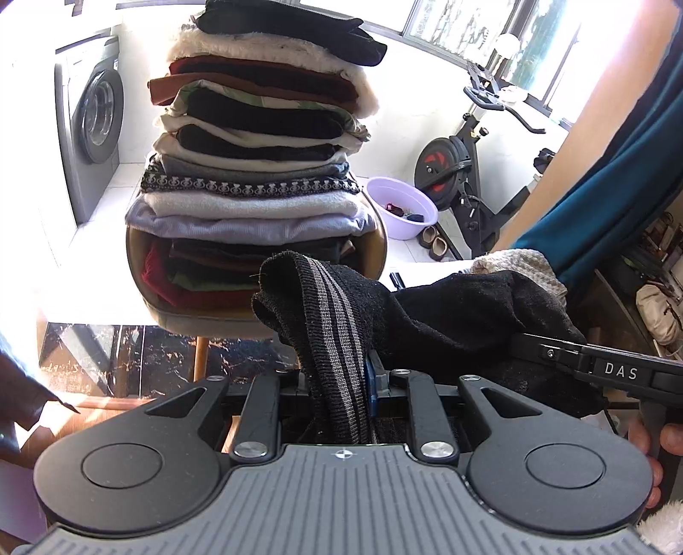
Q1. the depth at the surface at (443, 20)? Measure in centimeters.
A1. 148.6 cm

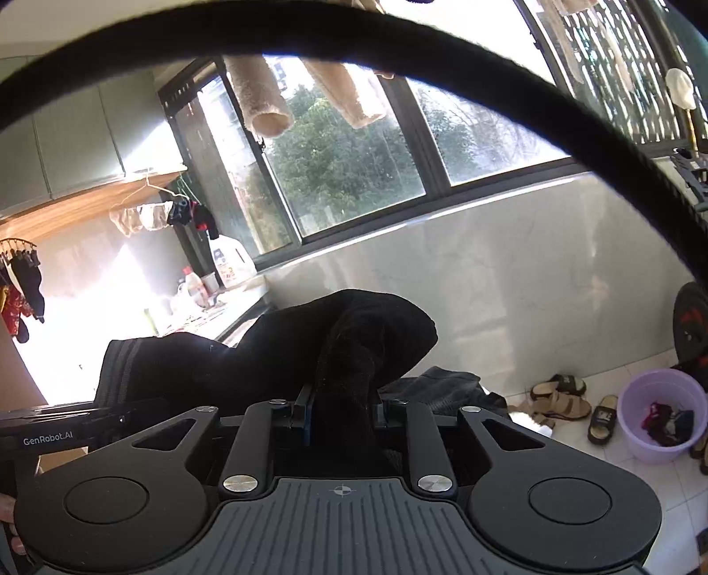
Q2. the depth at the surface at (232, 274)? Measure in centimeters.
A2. 173.9 cm

